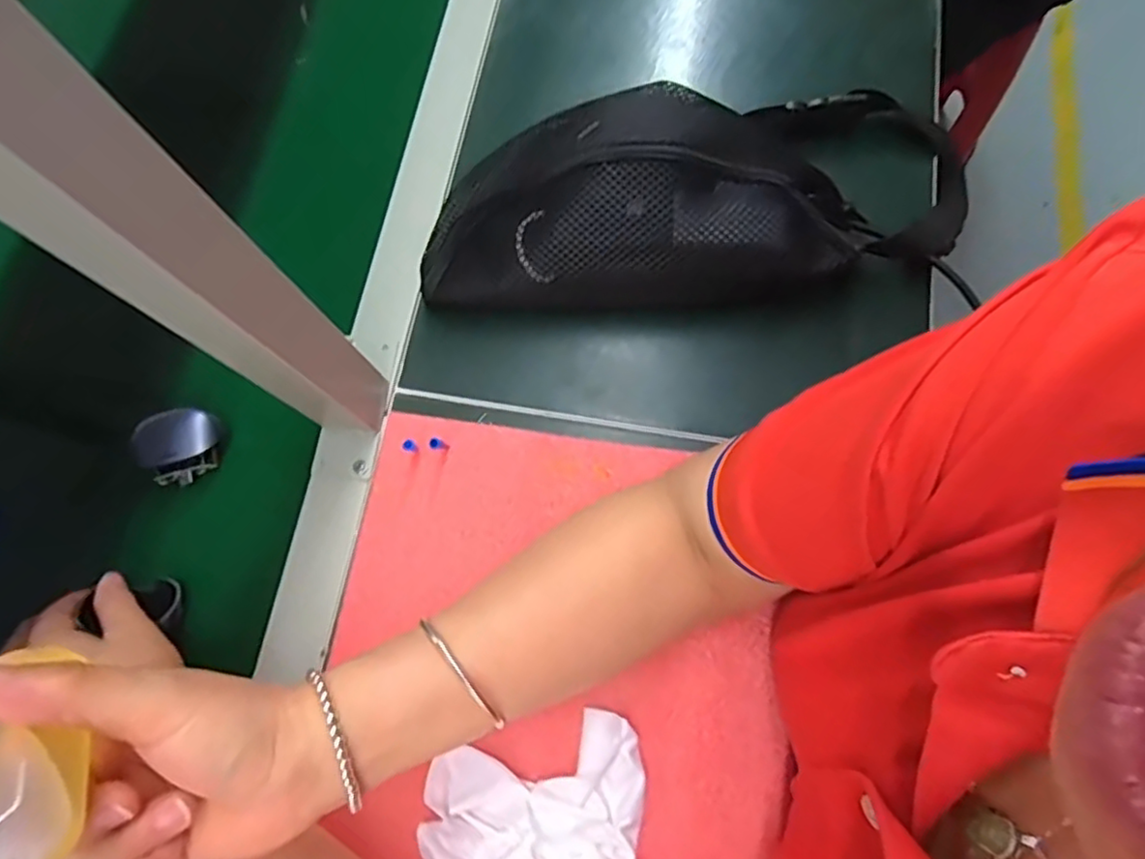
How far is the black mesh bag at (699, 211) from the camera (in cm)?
41.2
